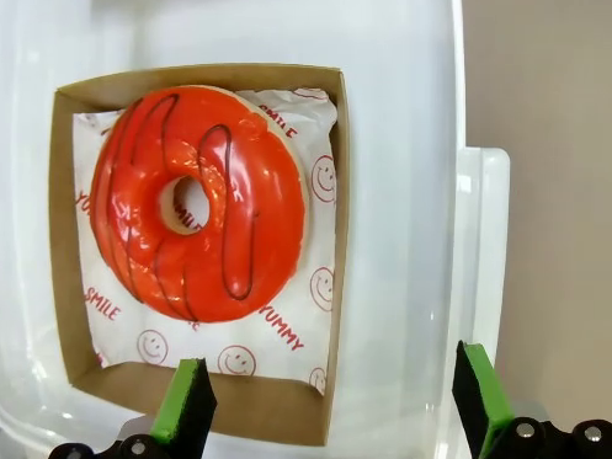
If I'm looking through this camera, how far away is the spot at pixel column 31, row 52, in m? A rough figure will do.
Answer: 0.21 metres
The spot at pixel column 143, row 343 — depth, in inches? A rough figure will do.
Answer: 8 inches
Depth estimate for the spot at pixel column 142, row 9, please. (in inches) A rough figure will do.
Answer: 7 inches
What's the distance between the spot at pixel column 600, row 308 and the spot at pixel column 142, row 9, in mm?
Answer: 254 millimetres
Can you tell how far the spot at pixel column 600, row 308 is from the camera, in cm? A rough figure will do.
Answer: 16 centimetres
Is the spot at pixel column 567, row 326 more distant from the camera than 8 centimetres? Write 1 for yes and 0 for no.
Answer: 1
